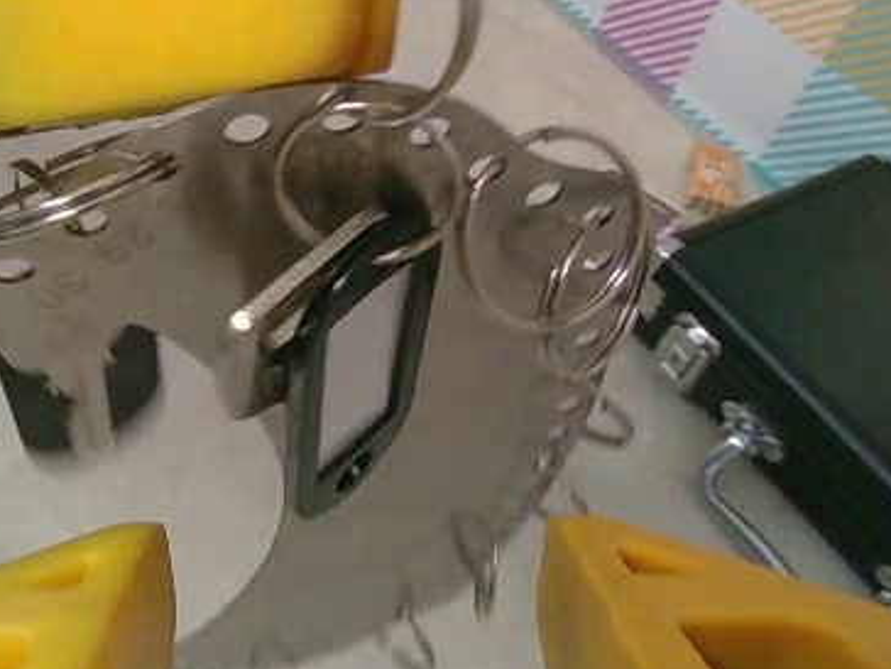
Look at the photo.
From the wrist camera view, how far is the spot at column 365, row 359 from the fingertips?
Looks like 2.4 centimetres.
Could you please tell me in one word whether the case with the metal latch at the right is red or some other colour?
Black
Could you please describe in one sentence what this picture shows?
Yellow gripper fingers are positioned near a round metal plate with numbered holes and metal rings, with a dark-framed key tag hanging in front of it, a case with a metal latch and handle to the right, and a colourful patterned surface in the corner.
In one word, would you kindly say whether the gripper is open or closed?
Open
